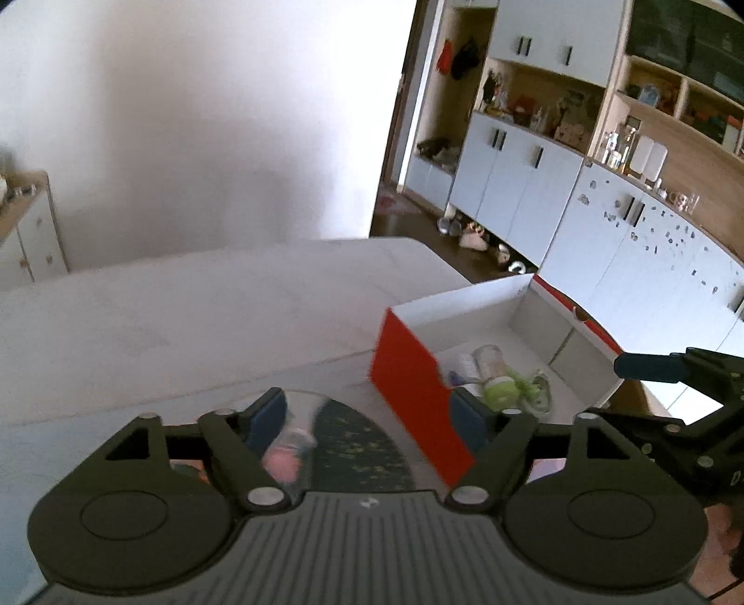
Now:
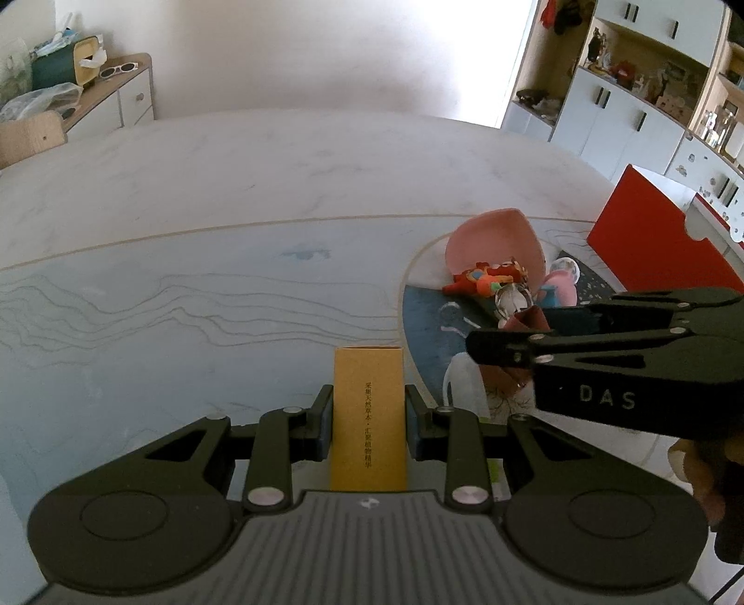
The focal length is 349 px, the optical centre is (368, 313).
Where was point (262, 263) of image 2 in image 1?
[88, 447]
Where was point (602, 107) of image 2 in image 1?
[499, 149]
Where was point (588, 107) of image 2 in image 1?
[486, 151]
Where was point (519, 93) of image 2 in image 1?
[419, 146]
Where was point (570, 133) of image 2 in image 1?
[470, 181]
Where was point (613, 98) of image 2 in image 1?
[509, 139]
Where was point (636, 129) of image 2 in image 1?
[534, 166]
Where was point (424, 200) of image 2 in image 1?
[203, 372]
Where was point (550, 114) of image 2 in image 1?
[450, 163]
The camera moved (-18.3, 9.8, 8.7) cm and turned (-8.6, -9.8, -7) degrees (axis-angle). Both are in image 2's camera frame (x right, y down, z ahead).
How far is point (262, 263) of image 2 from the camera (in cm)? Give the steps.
Match in image 1: (88, 447)
Lens distortion: too large to triangulate
Estimated depth ≈ 23.1 cm
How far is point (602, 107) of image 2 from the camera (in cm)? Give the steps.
Match in image 1: (499, 149)
Lens distortion: too large to triangulate
Estimated depth ≈ 159.5 cm
